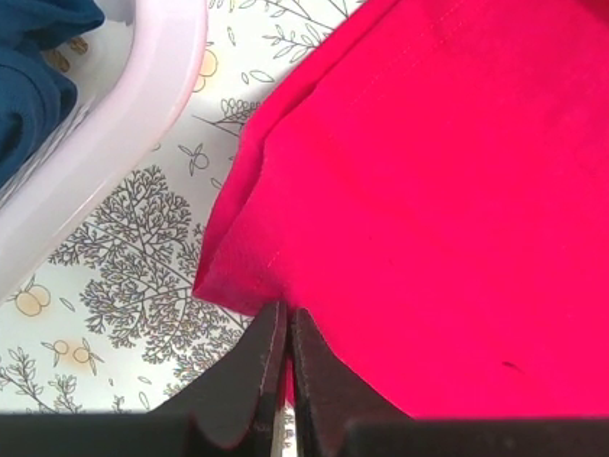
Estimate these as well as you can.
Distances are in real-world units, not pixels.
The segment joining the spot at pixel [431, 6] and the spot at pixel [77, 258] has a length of 16.8cm.
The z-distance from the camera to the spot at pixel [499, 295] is 24.0cm.
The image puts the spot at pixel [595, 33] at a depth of 22.1cm.
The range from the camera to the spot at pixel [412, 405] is 24.2cm.
